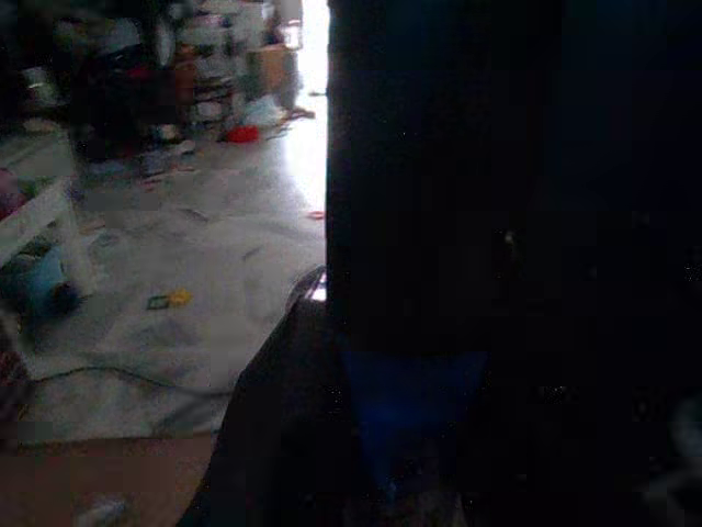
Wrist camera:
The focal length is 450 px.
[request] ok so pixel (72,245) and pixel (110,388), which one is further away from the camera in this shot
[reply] pixel (72,245)
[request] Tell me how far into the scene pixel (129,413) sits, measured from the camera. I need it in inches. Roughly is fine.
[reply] 40 inches
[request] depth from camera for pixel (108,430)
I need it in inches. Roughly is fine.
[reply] 38 inches
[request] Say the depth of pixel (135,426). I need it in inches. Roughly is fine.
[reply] 39 inches
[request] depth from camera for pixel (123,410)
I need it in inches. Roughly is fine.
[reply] 40 inches
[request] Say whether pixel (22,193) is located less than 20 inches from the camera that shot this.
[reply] no
